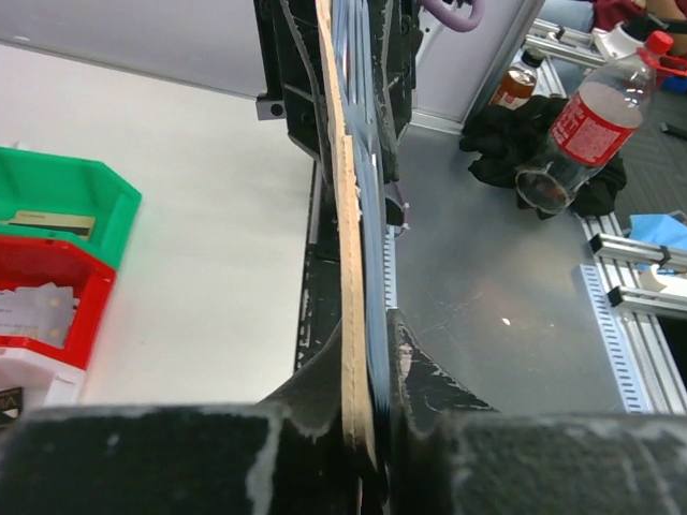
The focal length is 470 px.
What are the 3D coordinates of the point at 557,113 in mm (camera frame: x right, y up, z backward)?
(408, 275, -853)

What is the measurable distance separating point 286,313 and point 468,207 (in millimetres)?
383

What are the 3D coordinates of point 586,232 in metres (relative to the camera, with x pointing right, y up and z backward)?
(0.452, 0.047, -0.827)

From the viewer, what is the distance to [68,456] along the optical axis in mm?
34

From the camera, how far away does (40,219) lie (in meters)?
0.595

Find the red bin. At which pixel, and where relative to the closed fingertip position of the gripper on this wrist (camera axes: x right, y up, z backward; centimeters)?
(79, 290), offset (-30.6, -1.8, -39.9)

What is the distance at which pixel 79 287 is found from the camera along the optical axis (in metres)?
0.545

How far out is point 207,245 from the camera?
632 millimetres

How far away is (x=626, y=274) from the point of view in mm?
785

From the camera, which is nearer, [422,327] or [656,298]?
[422,327]

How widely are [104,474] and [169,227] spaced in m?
0.640

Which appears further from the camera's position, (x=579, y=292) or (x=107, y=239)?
(x=579, y=292)

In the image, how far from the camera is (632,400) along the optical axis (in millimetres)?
637

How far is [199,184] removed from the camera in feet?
2.254

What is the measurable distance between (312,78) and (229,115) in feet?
2.065

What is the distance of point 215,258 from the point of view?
0.623 m

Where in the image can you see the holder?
(353, 215)

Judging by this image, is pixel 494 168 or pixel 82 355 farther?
pixel 494 168

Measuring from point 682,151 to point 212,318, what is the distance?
3.256 m
